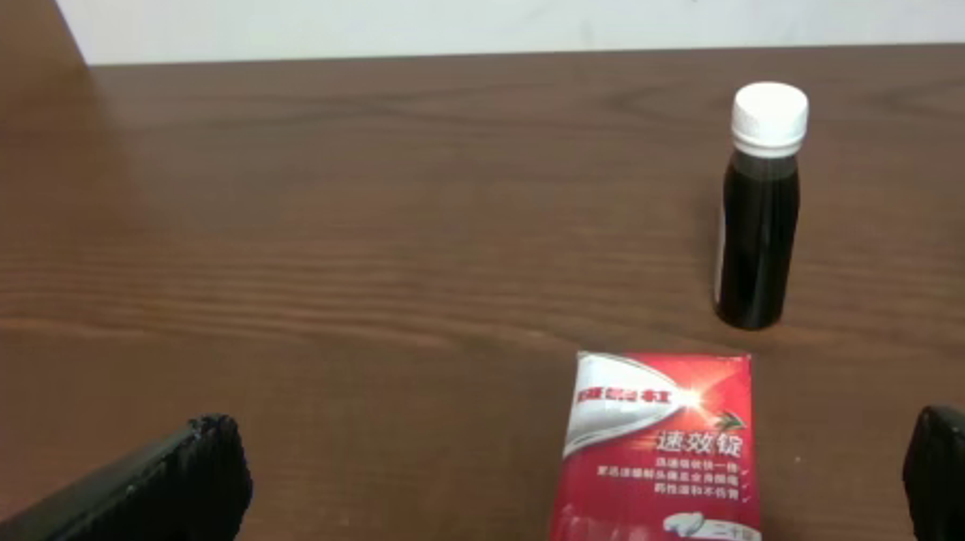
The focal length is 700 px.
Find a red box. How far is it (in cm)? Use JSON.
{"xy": [655, 509], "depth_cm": 19.6}
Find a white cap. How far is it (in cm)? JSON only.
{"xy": [771, 103], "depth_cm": 27.4}
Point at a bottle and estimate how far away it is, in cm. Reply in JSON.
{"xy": [760, 197], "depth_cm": 29.2}
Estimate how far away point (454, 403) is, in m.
0.31
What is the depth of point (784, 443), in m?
0.28
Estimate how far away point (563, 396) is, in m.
0.31
